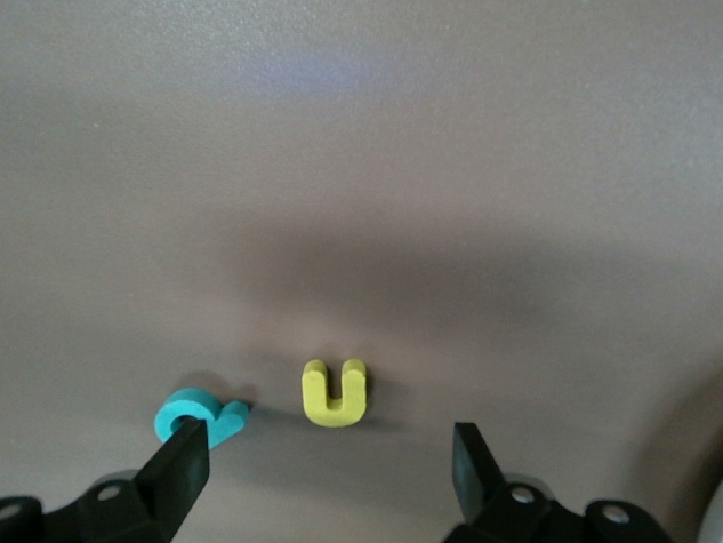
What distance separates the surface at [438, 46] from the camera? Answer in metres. 0.136
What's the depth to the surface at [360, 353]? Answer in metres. 0.165
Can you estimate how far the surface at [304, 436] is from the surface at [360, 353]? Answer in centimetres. 4.2
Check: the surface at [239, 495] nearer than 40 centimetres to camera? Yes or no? yes
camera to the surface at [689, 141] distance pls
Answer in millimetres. 144
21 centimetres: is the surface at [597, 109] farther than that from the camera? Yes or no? no
